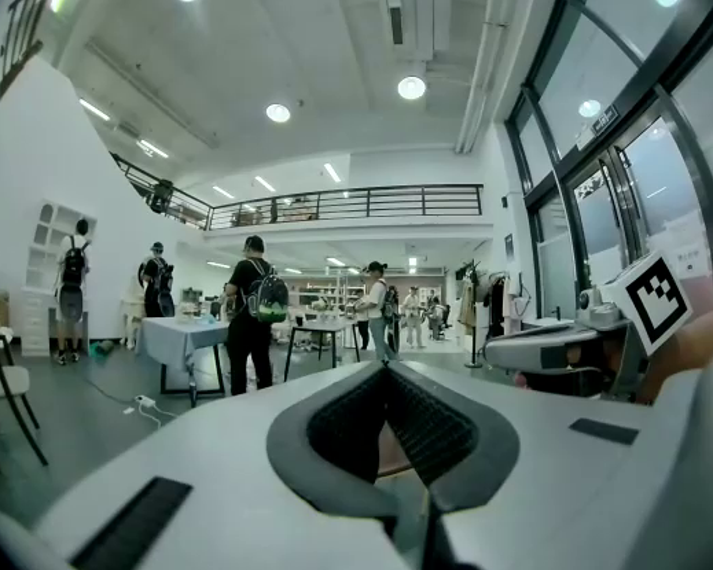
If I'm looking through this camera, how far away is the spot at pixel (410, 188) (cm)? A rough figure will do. 475 cm
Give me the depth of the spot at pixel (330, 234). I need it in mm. 4966 mm
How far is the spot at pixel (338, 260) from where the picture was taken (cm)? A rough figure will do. 653 cm
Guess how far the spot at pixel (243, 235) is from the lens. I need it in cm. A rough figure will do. 559 cm
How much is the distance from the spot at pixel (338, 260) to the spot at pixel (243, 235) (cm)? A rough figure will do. 292 cm
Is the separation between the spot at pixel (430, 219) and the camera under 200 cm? no
